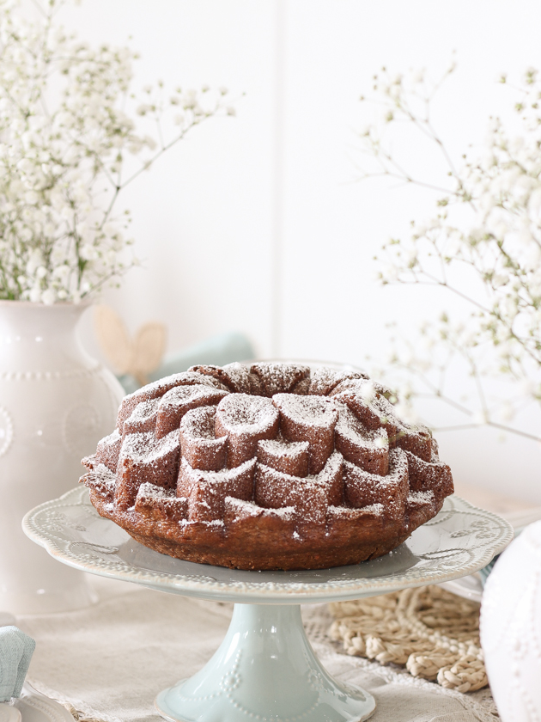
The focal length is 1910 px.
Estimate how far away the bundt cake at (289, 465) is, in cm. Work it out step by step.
Edge pixels: (82, 460), (452, 477)
Physical size ~ 19.0 cm
Apparent size = sqrt((452 - 82)**2 + (477 - 460)**2) = 370 px
Depth = focal length * physical size / apparent size = 1910 * 19.0 / 370 = 98.1 cm
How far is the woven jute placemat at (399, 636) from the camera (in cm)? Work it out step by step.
Edge pixels: (329, 605), (483, 658)
Physical size ~ 10.2 cm
Apparent size = sqrt((483 - 329)**2 + (658 - 605)**2) = 163 px
Depth = focal length * physical size / apparent size = 1910 * 10.2 / 163 = 119.5 cm
